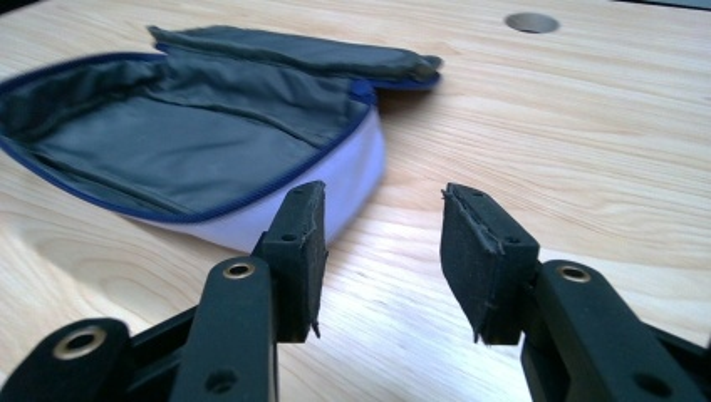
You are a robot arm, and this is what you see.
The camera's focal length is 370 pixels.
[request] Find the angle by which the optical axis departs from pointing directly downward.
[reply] 43°
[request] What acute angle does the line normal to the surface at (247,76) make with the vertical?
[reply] 53°
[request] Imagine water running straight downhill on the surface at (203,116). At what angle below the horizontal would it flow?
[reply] 4°
